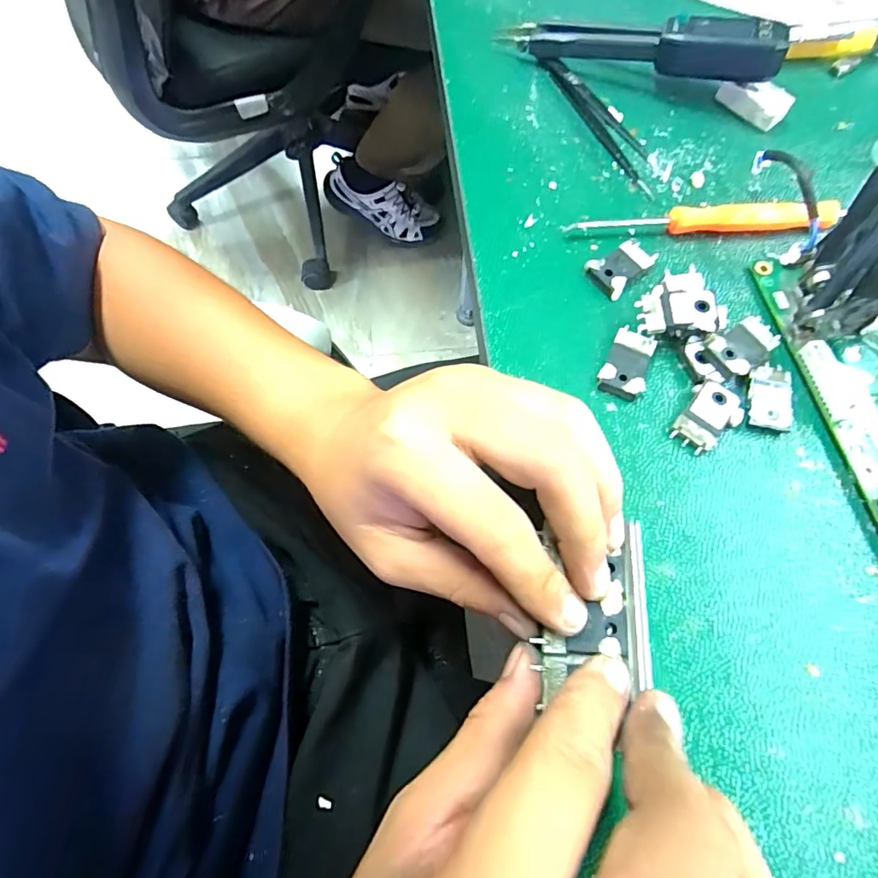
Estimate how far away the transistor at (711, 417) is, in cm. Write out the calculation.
Opposite edges: (733, 392), (695, 453)
Physical size parallel to the image plane ≈ 2.9 cm
Size in pixels = sqrt((733 - 695)^2 + (453 - 392)^2) = 72 px
Focal length ≈ 510 px
Depth = focal length * physical size / size in pixels = 510 * 2.9 / 72 = 20.5 cm
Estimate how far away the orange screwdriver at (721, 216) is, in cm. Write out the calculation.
Opposite edges: (563, 227), (843, 214)
Physical size parallel to the image plane ≈ 12.9 cm
Size in pixels = sqrt((843 - 563)^2 + (227 - 214)^2) = 280 px
Depth = focal length * physical size / size in pixels = 510 * 12.9 / 280 = 23.5 cm
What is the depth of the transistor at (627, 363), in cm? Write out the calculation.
Opposite edges: (640, 333), (616, 395)
Physical size parallel to the image plane ≈ 2.8 cm
Size in pixels = sqrt((640 - 616)^2 + (395 - 333)^2) = 66 px
Depth = focal length * physical size / size in pixels = 510 * 2.8 / 66 = 21.6 cm
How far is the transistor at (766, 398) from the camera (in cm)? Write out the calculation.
Opposite edges: (767, 363), (769, 430)
Physical size parallel to the image plane ≈ 2.7 cm
Size in pixels = sqrt((769 - 767)^2 + (430 - 363)^2) = 67 px
Depth = focal length * physical size / size in pixels = 510 * 2.7 / 67 = 20.6 cm
